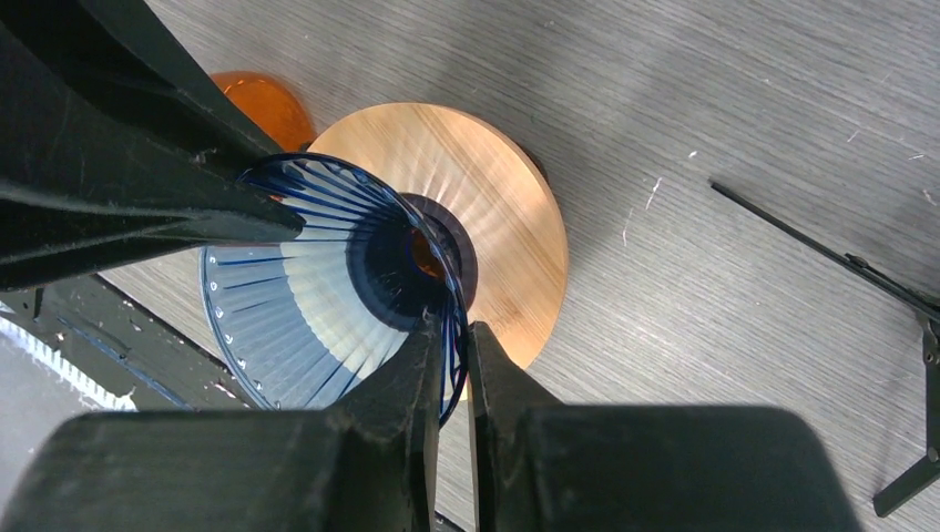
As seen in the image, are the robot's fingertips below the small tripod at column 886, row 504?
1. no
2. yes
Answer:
1. no
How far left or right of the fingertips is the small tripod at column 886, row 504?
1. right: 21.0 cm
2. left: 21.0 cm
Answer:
1. right: 21.0 cm
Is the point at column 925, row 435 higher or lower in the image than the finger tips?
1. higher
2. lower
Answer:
2. lower
